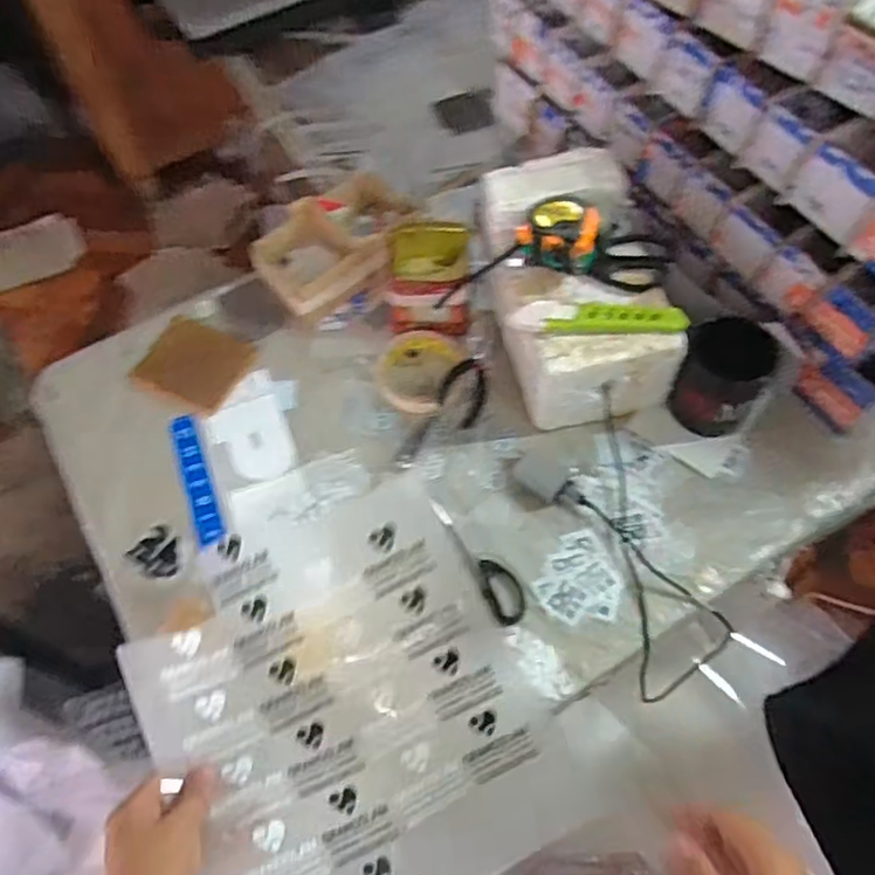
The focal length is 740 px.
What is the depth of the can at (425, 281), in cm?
82.2
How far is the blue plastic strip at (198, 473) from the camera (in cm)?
75.3
